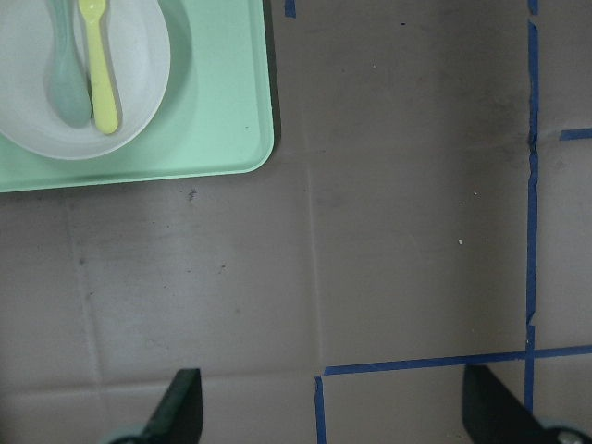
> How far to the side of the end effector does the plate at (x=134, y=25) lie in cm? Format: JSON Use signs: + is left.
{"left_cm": 17.1}
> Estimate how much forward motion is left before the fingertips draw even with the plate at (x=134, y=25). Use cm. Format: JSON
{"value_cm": 27.3}
